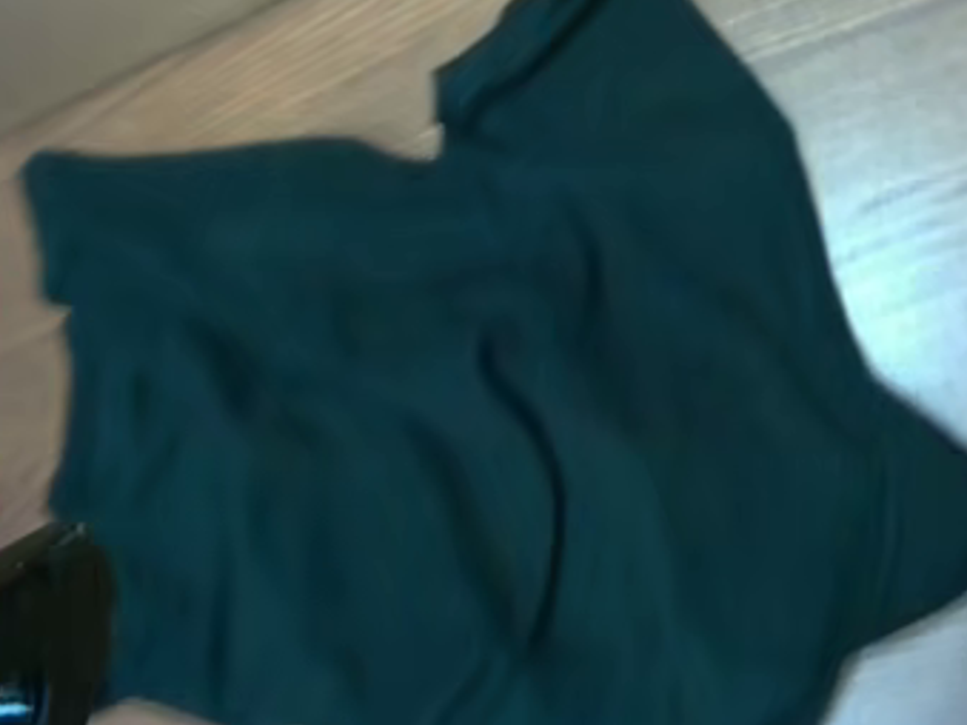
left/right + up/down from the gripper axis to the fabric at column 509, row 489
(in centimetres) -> 2.0 centimetres left / 25.4 centimetres down
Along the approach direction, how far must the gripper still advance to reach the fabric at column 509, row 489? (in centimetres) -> 31.5 centimetres
